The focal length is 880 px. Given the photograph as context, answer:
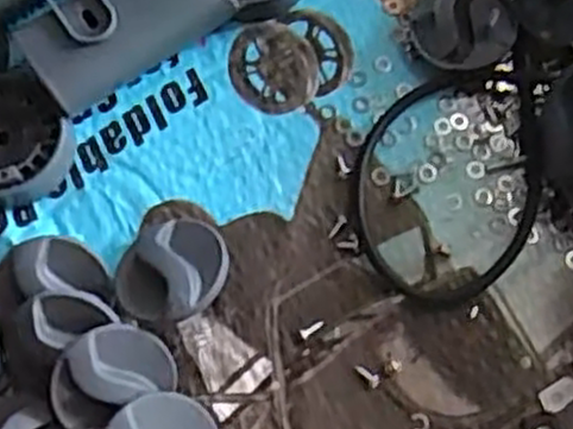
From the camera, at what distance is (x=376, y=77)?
0.48 meters

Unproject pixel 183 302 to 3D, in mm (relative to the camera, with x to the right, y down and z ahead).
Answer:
(-48, 42, 423)

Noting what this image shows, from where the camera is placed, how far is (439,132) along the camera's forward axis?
0.47 m

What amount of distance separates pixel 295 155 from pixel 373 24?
3.62 inches

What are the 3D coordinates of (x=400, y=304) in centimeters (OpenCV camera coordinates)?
(5.8, 4.6, 44.2)

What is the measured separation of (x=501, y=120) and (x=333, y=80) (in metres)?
0.10

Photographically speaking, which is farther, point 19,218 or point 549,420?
point 19,218

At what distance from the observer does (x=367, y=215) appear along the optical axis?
1.496 ft

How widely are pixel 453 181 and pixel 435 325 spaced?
0.255 feet

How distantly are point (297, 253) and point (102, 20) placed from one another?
15.8 cm

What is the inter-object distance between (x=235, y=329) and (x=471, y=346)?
0.389 ft

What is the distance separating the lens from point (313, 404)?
433mm

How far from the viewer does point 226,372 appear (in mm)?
443

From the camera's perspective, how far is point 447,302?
1.441 ft

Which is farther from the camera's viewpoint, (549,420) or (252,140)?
(252,140)

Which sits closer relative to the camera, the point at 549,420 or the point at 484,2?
the point at 549,420

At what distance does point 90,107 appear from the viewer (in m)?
0.48

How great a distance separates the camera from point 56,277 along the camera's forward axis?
44.0 cm

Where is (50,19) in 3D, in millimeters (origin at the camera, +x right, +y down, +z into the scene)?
(-123, -102, 471)

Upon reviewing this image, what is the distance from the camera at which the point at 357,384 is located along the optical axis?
0.43 metres
